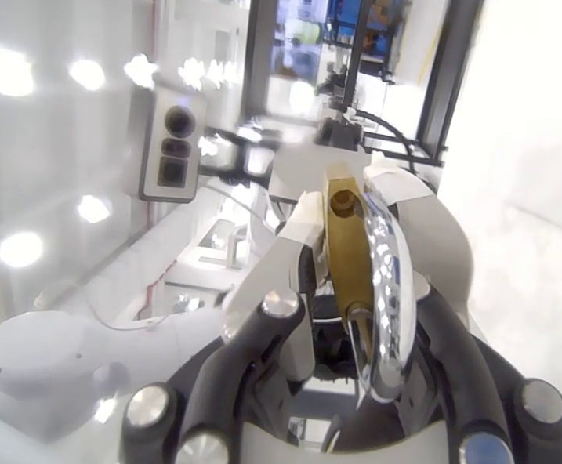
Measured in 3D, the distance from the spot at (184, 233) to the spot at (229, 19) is 3.15 m.
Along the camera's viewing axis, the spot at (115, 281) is 5.51 m out.
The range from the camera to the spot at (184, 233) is 6.20 m.
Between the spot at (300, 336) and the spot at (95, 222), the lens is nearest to the spot at (300, 336).
